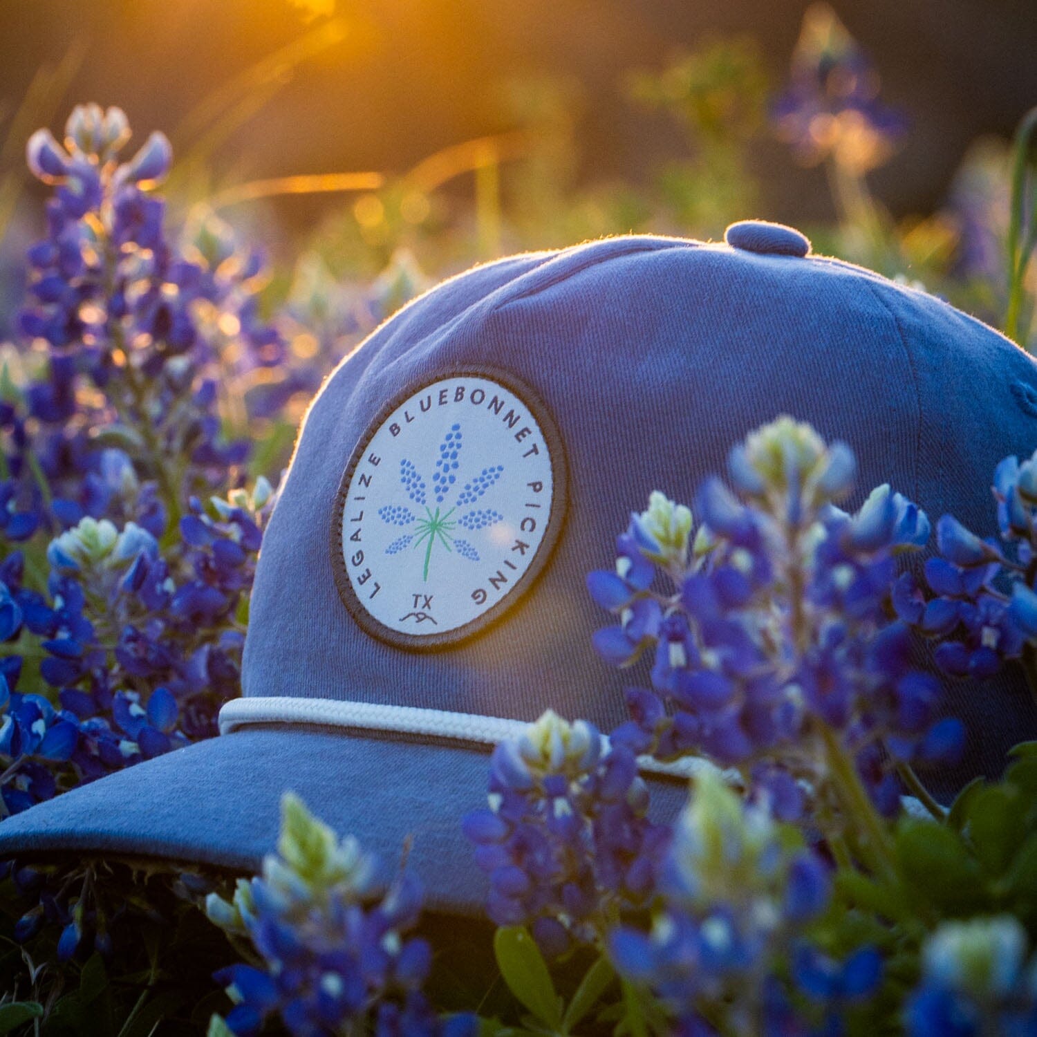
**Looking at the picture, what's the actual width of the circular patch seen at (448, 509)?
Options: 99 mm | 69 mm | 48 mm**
69 mm

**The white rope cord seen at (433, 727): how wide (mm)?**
5 mm

